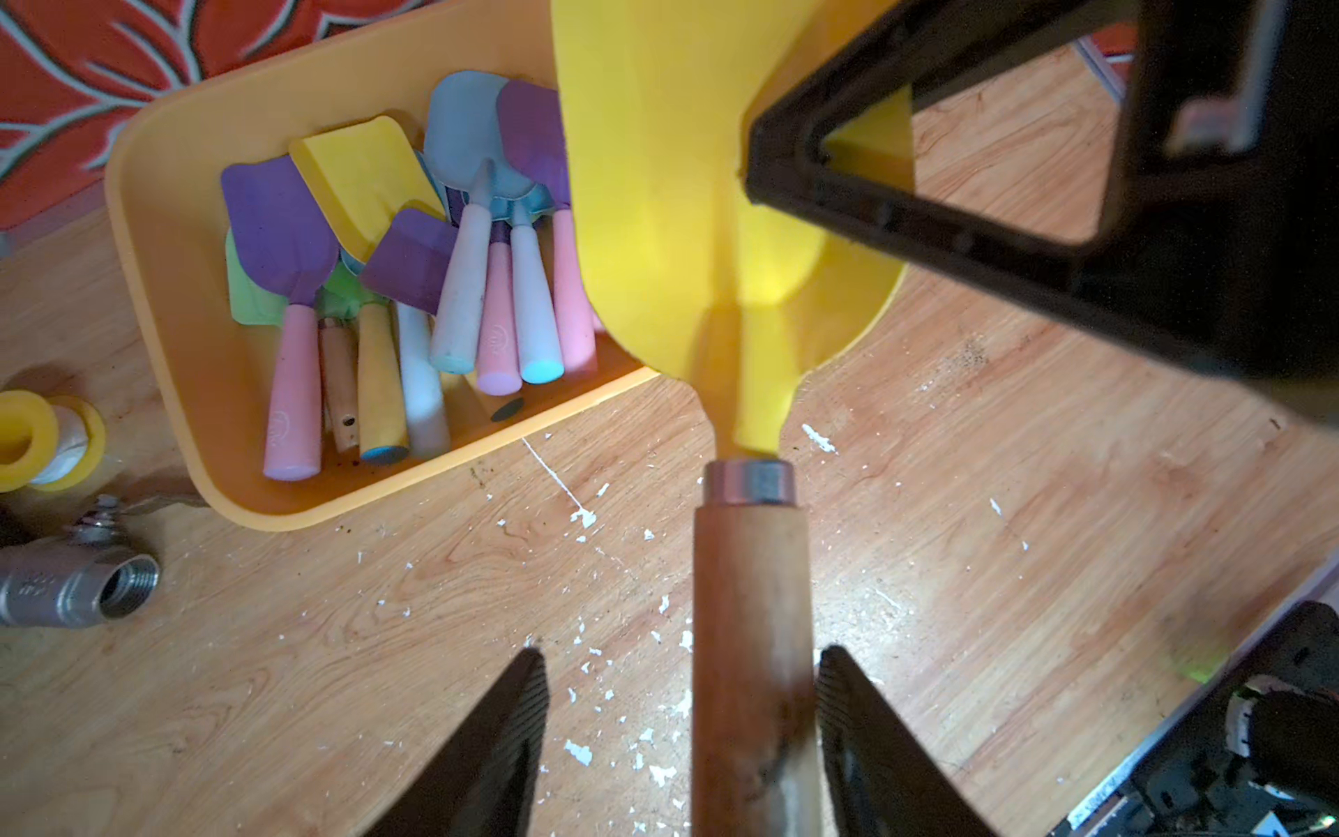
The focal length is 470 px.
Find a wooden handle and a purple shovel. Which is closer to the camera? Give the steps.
Wooden handle: pixel (755, 727), depth ~ 7.8 cm
Purple shovel: pixel (281, 231), depth ~ 30.1 cm
Depths: 7.8 < 30.1
Closer to the camera: wooden handle
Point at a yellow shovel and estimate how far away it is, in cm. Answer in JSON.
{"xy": [727, 291], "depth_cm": 11.3}
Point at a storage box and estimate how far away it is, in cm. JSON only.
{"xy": [374, 71], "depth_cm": 29.0}
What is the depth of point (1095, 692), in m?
0.336
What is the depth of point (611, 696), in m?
0.313
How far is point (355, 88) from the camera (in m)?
0.293
